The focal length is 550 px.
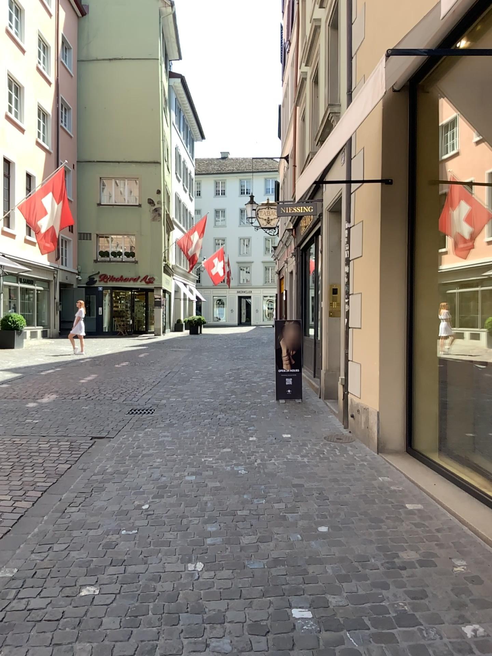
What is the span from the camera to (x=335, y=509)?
369cm

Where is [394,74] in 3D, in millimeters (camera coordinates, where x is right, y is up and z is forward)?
(706, 1204, 2619)

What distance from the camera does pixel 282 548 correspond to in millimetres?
3123

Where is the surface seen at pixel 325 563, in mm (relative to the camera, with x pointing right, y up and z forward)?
(419, -1272, 2930)

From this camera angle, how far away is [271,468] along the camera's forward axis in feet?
15.1

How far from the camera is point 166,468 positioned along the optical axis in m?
4.64

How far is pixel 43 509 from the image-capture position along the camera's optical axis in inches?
149

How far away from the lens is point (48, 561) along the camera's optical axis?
3.02 m

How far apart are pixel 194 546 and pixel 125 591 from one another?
58cm

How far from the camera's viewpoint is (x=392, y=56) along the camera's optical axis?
8.57 feet

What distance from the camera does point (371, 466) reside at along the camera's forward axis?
459 centimetres

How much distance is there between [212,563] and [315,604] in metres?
0.66

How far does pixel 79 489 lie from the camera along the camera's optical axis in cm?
417

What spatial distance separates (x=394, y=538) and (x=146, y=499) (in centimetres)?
175

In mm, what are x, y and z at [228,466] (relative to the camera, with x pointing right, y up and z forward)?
(-162, -1199, 4680)

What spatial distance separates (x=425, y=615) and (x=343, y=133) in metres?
2.58
